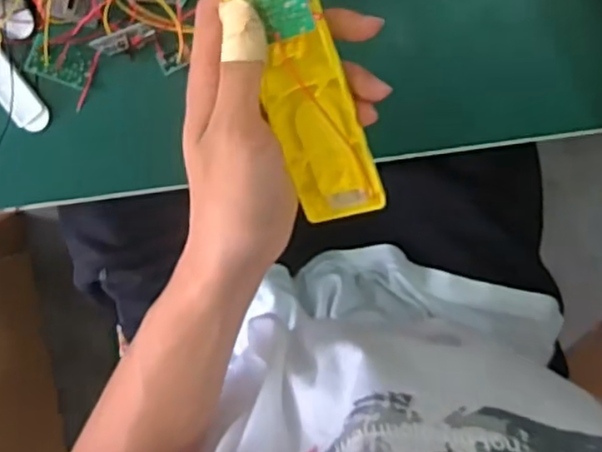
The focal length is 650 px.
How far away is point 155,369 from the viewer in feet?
1.148

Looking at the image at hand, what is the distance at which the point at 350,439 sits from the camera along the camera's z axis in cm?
31.7

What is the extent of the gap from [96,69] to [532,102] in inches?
10.62

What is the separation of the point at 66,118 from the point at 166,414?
0.190 m

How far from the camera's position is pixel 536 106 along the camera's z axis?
0.415 m

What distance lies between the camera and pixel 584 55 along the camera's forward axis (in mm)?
410

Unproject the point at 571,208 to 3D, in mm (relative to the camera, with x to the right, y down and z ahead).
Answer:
(463, -34, 1180)

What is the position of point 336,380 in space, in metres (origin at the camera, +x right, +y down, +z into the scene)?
(0.018, 0.085, 0.372)

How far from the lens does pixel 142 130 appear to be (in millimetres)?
404

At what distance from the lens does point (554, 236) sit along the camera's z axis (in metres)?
1.187

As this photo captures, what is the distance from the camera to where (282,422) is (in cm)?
38.1

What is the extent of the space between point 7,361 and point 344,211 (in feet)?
2.127

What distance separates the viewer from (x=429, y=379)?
0.351m

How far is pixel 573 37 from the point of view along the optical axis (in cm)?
40.6

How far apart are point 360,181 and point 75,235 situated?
0.311 metres

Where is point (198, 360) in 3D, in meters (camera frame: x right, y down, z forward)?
(-0.056, 0.071, 0.353)
